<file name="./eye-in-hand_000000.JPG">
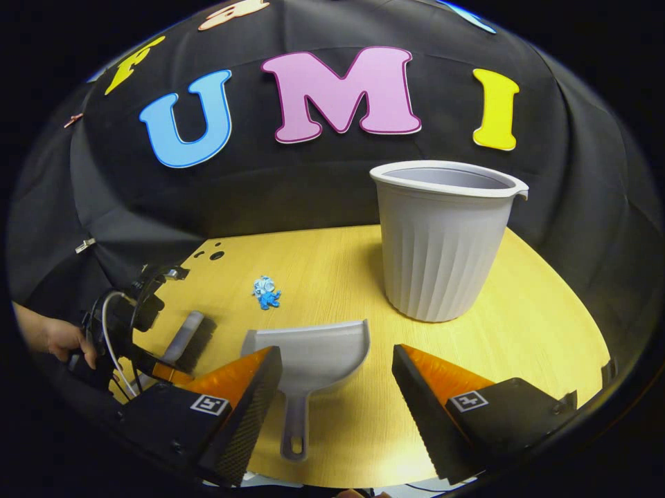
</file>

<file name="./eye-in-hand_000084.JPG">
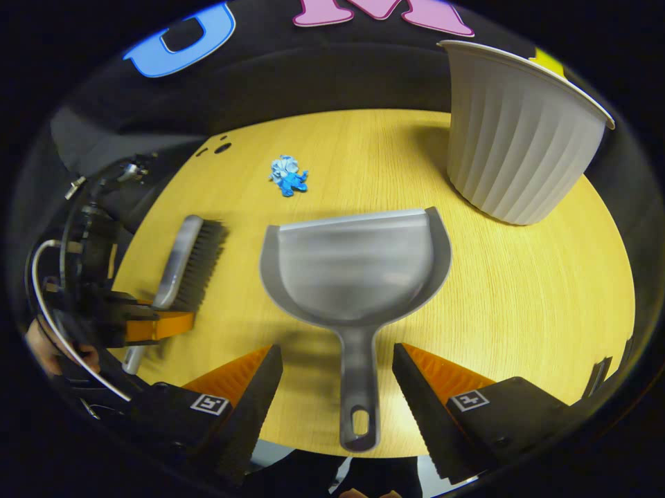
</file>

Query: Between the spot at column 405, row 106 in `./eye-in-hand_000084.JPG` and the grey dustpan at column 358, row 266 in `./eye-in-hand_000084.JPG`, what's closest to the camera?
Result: grey dustpan at column 358, row 266 in `./eye-in-hand_000084.JPG`
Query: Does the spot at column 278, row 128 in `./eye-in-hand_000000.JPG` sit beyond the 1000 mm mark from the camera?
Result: Nope
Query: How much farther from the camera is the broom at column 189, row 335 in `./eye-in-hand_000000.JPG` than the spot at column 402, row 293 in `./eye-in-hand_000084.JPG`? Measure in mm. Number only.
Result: 92
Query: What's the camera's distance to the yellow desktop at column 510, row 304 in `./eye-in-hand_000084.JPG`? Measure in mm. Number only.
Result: 174
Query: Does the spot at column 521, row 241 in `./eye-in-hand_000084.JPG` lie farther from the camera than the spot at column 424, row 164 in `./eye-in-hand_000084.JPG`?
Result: Nope
